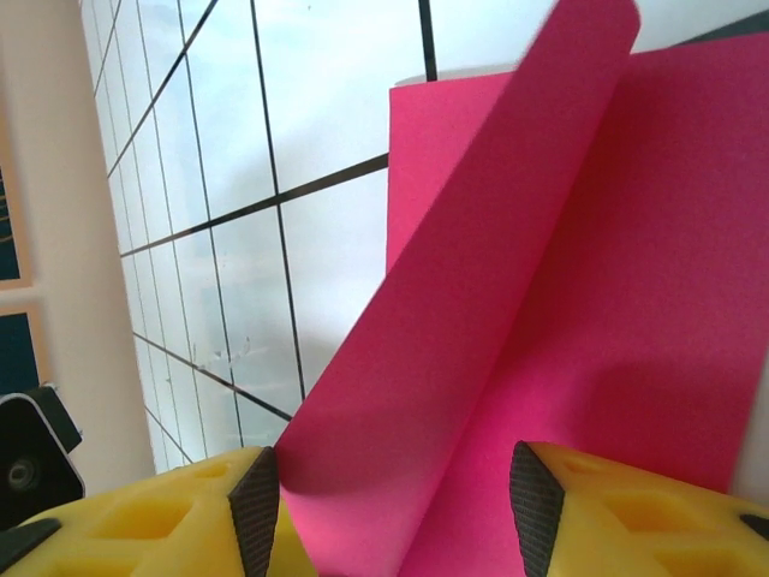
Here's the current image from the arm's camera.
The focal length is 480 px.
In the tool frame, the up-or-down offset from the tool line to the pink paper seen at [364, 451] is 0.9 cm up.
The side offset from the fingertips to the pink paper seen at [364, 451] works out to 0.6 cm left.
The estimated depth of the pink paper seen at [364, 451] from the camera is 8.5 cm.
